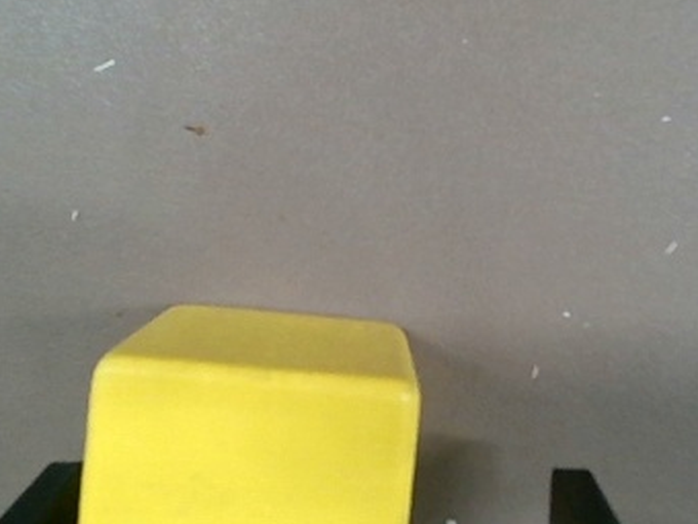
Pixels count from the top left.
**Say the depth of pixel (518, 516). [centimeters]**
Pixel (518, 516) sits about 17.0 centimetres away.

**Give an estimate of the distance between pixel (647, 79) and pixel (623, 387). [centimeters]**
Looks like 6.4 centimetres.

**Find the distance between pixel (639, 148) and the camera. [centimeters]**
Close to 16.0 centimetres.

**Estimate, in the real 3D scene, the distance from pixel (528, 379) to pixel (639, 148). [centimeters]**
Close to 5.3 centimetres.

